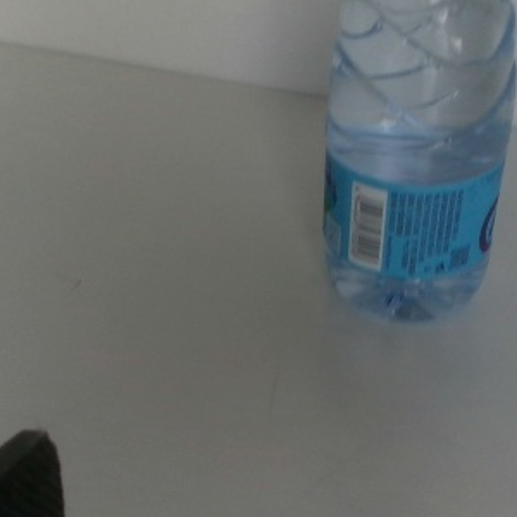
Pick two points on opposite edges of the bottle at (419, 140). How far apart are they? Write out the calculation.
True span ≈ 6.7 cm
Edges: (327, 133), (507, 148)
Apparent span = √((507 - 327)² + (148 - 133)²) = 181 px
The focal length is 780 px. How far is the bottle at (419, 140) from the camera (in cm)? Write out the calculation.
Depth = focal length × true span / apparent span = 780 × 6.7 / 181 = 28.9 cm
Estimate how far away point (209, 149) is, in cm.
45.1
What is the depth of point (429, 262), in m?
0.30
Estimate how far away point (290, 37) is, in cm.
47.4
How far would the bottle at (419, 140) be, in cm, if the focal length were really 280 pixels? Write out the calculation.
Depth = focal length × true span / apparent span = 280 × 6.7 / 181 = 10.4 cm
